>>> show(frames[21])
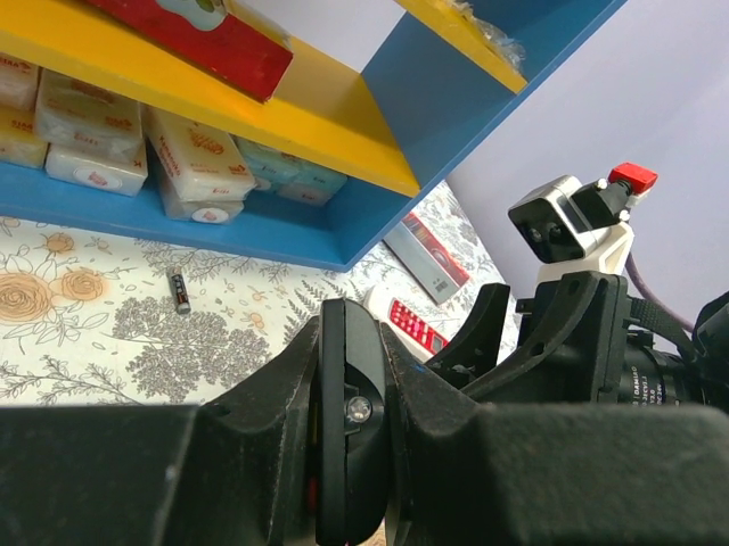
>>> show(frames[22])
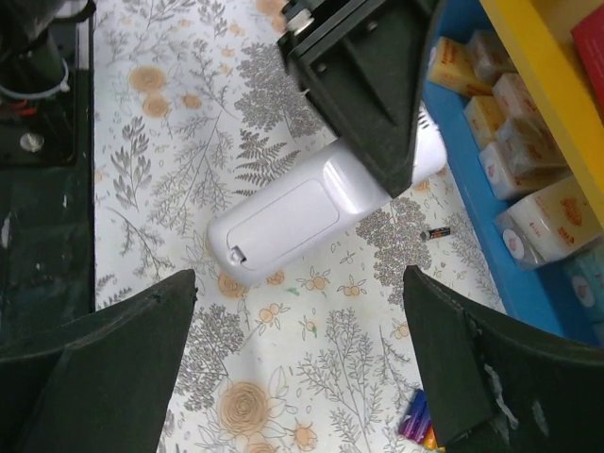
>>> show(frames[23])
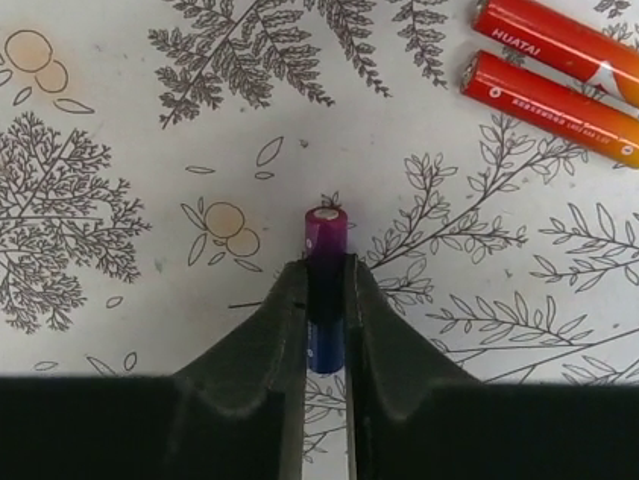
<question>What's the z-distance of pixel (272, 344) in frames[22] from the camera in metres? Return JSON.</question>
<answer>{"estimate_m": 0.325}</answer>
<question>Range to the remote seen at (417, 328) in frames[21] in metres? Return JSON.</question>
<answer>{"estimate_m": 0.527}</answer>
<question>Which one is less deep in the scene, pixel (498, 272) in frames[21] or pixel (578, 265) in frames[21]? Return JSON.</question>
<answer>{"estimate": "pixel (578, 265) in frames[21]"}</answer>
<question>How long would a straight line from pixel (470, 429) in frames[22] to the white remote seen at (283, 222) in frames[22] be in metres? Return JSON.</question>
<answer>{"estimate_m": 0.134}</answer>
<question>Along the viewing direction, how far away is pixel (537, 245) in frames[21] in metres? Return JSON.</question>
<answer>{"estimate_m": 0.254}</answer>
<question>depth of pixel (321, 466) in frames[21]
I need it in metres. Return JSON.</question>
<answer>{"estimate_m": 0.080}</answer>
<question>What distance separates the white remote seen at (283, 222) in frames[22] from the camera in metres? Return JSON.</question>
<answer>{"estimate_m": 0.201}</answer>
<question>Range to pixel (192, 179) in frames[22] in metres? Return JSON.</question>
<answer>{"estimate_m": 0.374}</answer>
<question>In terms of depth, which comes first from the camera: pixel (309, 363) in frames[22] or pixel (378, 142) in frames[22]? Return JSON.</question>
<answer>{"estimate": "pixel (378, 142) in frames[22]"}</answer>
